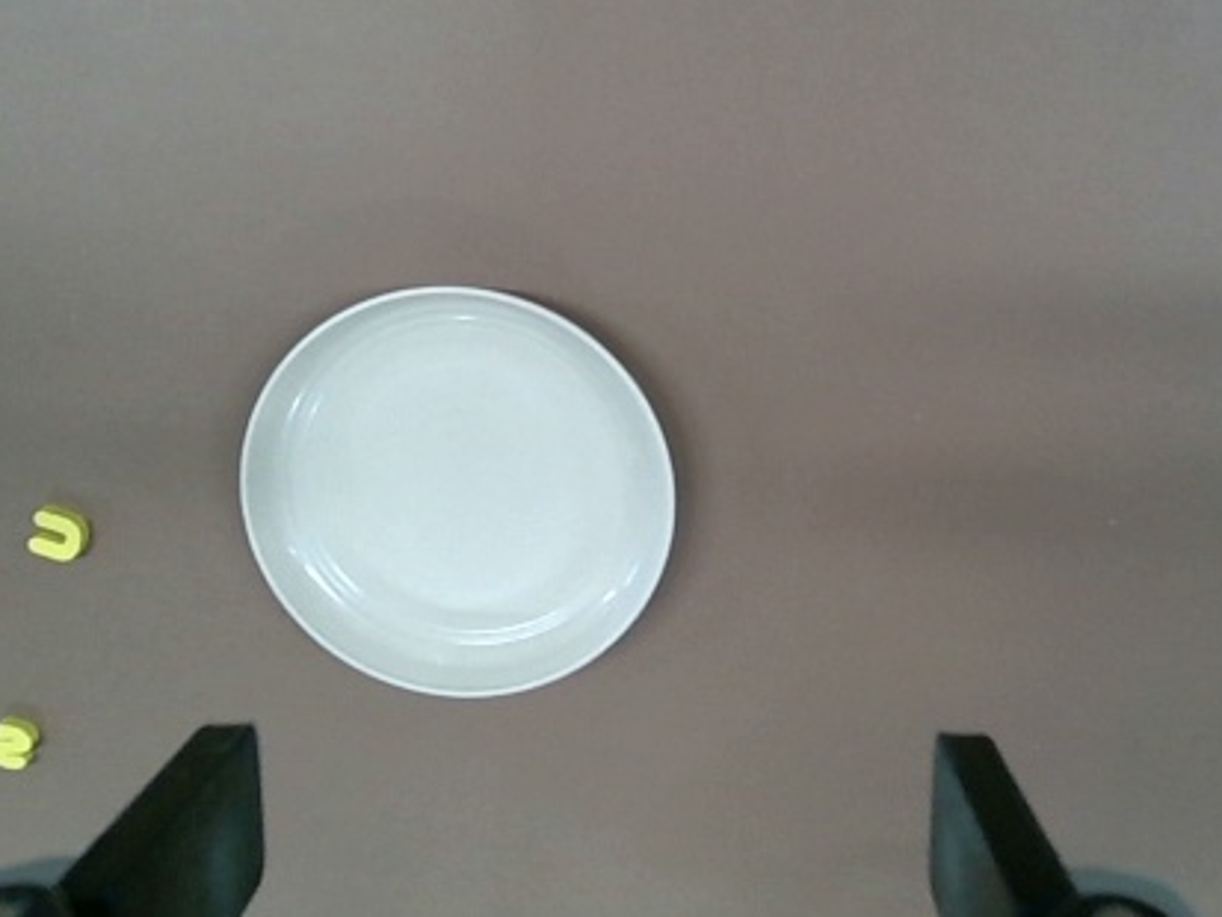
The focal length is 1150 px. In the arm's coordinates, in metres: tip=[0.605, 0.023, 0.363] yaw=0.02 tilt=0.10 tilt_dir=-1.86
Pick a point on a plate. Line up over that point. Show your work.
Plate: at (454, 462)
Where the gripper would land: (674, 306)
Error right in the picture ≈ -0.103 m
Error up in the picture ≈ -0.074 m
Picture right, in the arm's axes = (cos(yaw), sin(yaw)) = (cos(0.02), sin(0.02)) = (1.000, 0.020)
Picture up, in the arm's axes = (-sin(yaw), cos(yaw)) = (-0.020, 1.000)
Move = error right × picture right + error up × picture up = -0.103 × (1.000, 0.020) + (-0.074) × (-0.020, 1.000) = (-0.102, -0.076) m
New position = tip + move = (0.605, 0.023) + (-0.102, -0.076) = (0.503, -0.053) m
Distance to move = √((-0.102)² + (-0.076)²) = 0.127 m
Lined up before moving (within 0.02 m)? 0.127 ≥ 0.02, so no
